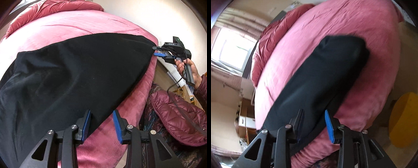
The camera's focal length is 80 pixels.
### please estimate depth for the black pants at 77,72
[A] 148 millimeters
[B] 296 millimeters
[A] 148 millimeters

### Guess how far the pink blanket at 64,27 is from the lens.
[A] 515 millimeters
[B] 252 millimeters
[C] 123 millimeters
[B] 252 millimeters

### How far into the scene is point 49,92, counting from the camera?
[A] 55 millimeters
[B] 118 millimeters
[B] 118 millimeters

